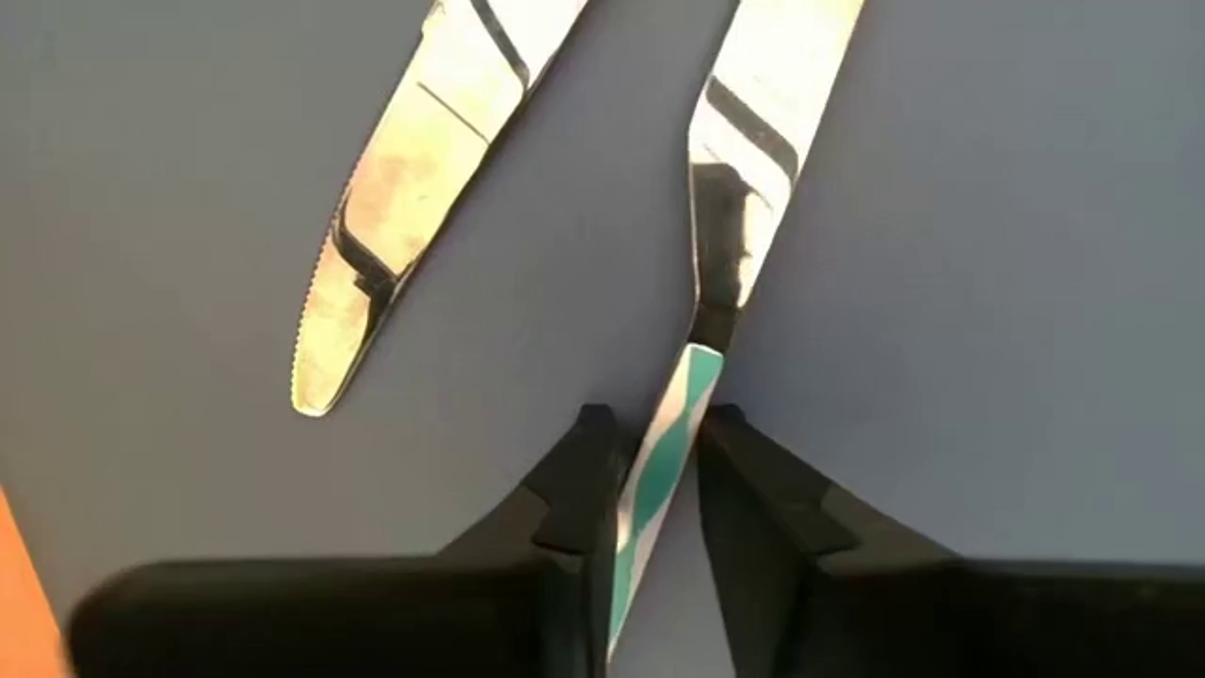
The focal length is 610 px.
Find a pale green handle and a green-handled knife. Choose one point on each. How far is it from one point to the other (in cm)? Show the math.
Pale green handle: pixel (659, 464), depth ≈ 10.6 cm
Green-handled knife: pixel (492, 38), depth ≈ 9.6 cm
Offset in the image plane ≈ 7.4 cm
Depth offset = 10.6 − 9.6 = 1.0 cm
Distance = √(offset in the image plane² + depth offset²) = √(7.4² + 1.0²) = 7.5 cm
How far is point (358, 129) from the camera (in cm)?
10.0
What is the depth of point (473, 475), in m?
0.112
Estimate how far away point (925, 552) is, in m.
0.059
